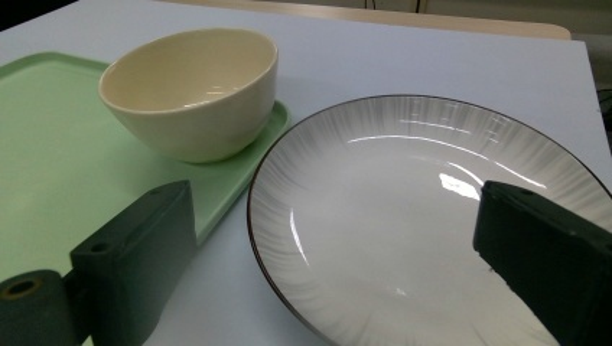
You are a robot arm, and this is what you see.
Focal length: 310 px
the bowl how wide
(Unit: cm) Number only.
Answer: 11.2
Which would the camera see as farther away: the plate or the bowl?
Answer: bowl
